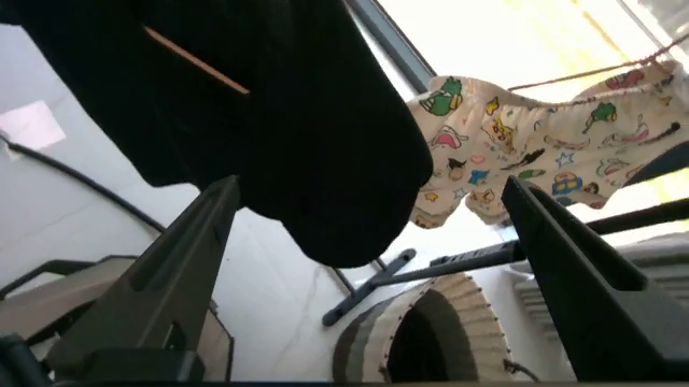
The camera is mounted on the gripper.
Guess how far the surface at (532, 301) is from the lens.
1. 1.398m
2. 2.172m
1
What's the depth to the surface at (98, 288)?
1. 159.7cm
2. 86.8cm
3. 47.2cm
2
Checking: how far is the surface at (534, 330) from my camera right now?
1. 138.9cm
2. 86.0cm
1
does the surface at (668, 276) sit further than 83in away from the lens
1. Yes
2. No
2
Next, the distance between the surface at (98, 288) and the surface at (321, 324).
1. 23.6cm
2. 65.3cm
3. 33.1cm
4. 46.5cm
2
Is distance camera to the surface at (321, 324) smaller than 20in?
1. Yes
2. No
2
